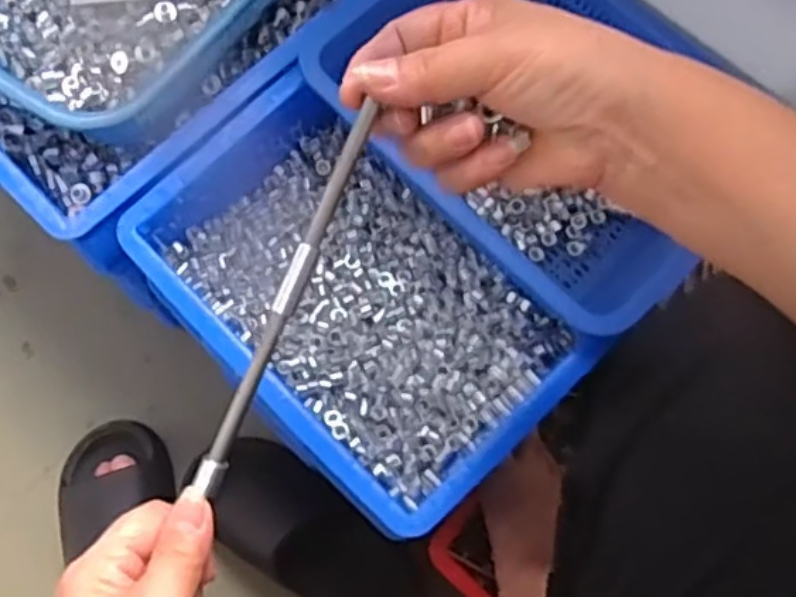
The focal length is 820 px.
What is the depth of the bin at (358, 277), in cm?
63.2
